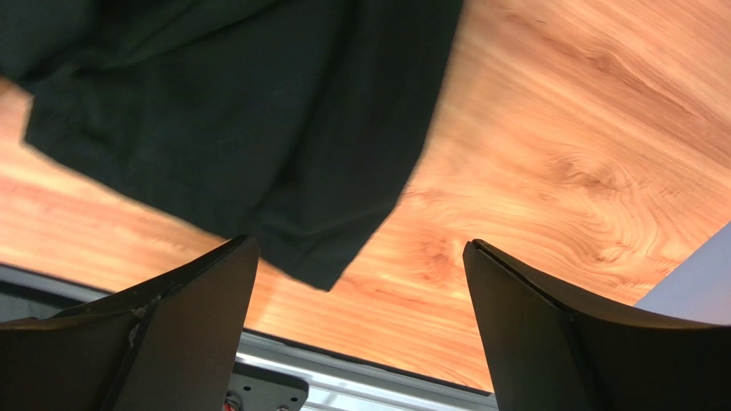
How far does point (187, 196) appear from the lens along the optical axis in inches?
7.39

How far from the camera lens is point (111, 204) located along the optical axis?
21.8 cm

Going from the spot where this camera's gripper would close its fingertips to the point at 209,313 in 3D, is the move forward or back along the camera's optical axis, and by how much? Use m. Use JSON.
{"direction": "back", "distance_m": 0.044}

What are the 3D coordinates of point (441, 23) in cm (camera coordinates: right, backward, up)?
(3.7, -16.6, 8.2)

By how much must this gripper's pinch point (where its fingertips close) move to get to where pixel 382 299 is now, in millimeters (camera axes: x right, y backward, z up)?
(17, -114, -51)

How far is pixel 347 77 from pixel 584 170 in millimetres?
149

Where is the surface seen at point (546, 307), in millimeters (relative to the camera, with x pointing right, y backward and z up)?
(42, -82, -23)

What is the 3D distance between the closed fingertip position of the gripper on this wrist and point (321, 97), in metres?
0.074

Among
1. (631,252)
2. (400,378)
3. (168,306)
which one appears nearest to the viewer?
(168,306)

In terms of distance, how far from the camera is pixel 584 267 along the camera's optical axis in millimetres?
253

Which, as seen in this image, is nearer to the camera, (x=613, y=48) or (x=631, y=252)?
(x=613, y=48)

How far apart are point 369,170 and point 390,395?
8.76 inches

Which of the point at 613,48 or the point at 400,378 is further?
the point at 400,378

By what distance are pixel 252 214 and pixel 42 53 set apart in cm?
11.2

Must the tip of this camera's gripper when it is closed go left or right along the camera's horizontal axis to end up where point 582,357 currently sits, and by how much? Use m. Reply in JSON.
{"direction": "right", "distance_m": 0.043}

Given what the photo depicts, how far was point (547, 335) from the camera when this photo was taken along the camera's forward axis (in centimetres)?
8.2

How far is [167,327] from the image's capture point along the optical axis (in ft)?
0.272

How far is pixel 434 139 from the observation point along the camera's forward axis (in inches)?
7.98

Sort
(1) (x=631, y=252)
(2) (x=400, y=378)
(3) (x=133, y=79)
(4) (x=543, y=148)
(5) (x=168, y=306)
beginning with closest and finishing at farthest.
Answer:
1. (5) (x=168, y=306)
2. (3) (x=133, y=79)
3. (4) (x=543, y=148)
4. (1) (x=631, y=252)
5. (2) (x=400, y=378)

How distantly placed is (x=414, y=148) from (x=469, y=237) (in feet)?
0.248

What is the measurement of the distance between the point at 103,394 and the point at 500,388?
102 mm

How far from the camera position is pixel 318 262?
233 millimetres

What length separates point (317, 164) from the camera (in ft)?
0.633

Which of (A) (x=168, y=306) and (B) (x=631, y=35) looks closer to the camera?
(A) (x=168, y=306)

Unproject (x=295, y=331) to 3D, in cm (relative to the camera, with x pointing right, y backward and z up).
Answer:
(-4.9, -27.8, -9.6)

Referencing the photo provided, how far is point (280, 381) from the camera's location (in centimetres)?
30.1

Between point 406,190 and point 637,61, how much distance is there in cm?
13.4
